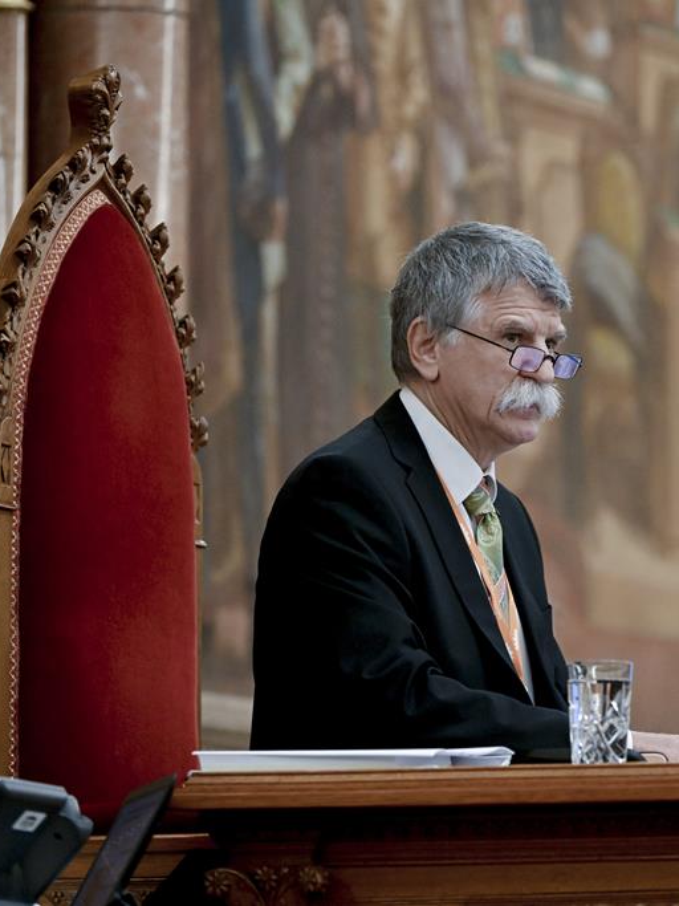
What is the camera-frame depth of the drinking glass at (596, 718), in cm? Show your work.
Opposite edges: (600, 660), (600, 763)
Actual span parallel to the image plane ≈ 14.1 cm
Span in the image = 763 - 660 = 103 px
Focal length ≈ 5180 px
Depth = focal length × actual span / span in the image = 5180 × 14.1 / 103 = 709.1 cm
